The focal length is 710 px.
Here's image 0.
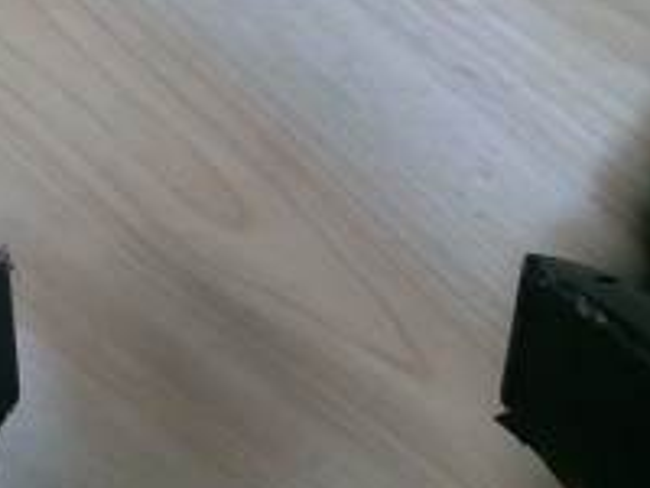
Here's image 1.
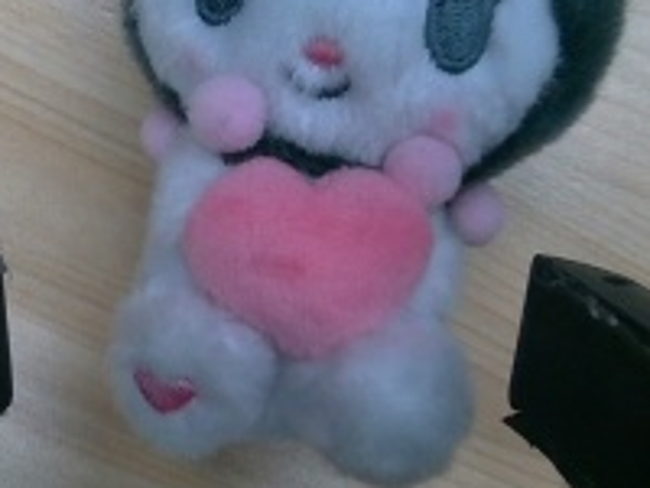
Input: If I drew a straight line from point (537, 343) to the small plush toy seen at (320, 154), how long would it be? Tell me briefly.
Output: It's about 3.7 cm.
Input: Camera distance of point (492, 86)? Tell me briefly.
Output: Roughly 9.3 cm from the viewpoint.
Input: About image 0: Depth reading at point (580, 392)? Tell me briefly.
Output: 8.7 cm from the camera.
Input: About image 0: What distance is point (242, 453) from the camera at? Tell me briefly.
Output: Its depth is about 14.2 cm.
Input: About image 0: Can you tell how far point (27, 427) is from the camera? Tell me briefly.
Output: Point (27, 427) sits about 13.1 cm away.
